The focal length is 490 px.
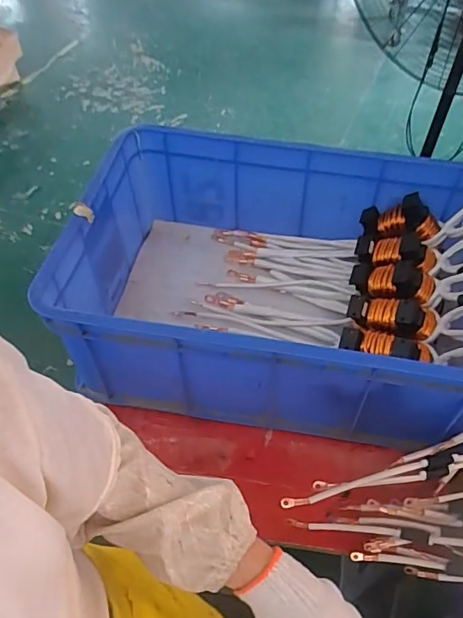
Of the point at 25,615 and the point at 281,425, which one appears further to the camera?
the point at 281,425

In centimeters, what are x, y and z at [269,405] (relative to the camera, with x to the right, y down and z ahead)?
(5.4, 13.5, 66.7)

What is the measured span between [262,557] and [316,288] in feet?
1.791

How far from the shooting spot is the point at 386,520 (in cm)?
54.8

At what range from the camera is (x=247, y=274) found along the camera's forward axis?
35.24 inches

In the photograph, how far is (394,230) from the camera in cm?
82.0

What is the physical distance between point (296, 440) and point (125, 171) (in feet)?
1.677

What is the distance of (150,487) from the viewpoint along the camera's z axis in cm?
38.5

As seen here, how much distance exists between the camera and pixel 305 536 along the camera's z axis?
0.577 meters

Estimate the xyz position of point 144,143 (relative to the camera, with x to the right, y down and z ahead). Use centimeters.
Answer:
(-13.7, -26.1, 87.4)

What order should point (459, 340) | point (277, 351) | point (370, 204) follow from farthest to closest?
point (370, 204)
point (459, 340)
point (277, 351)

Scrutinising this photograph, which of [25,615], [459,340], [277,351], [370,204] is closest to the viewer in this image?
[25,615]

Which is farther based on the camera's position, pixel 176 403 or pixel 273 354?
pixel 176 403

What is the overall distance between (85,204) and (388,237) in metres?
0.463

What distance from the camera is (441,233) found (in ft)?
2.660

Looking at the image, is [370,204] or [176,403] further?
[370,204]

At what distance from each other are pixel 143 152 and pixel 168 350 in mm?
415

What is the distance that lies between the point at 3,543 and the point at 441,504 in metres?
0.522

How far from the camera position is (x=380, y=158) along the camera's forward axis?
811 mm

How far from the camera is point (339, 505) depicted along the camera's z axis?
0.609 meters

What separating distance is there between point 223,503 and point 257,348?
0.216 meters

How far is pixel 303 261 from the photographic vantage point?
0.904 metres

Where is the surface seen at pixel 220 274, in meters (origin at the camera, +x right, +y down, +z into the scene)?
(-0.015, -0.055, 0.899)
